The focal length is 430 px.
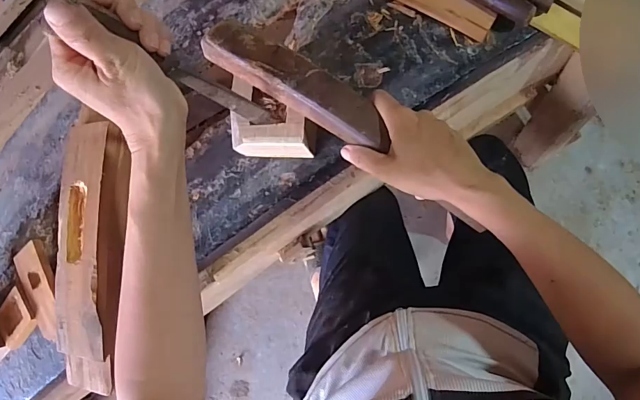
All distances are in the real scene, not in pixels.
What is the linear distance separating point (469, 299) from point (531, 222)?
191 millimetres

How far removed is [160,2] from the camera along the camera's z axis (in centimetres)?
56.1

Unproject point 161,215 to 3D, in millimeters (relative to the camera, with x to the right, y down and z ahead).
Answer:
(-108, 9, 280)

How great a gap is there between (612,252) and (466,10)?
3.068ft

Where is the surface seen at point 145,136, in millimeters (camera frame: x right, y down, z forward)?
(-112, -44, 259)

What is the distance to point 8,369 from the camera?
1.829 feet

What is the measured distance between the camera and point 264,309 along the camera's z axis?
115.6cm

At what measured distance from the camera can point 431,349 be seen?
14.11 inches

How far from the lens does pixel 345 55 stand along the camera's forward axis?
501 mm

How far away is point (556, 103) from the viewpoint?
2.474 ft

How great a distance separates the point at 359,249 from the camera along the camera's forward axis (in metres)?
0.606

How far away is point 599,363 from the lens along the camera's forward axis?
0.262m

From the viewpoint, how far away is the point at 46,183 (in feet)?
1.876

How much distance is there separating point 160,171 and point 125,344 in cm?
13.2

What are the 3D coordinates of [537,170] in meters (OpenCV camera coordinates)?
(0.579, -0.096, 1.044)
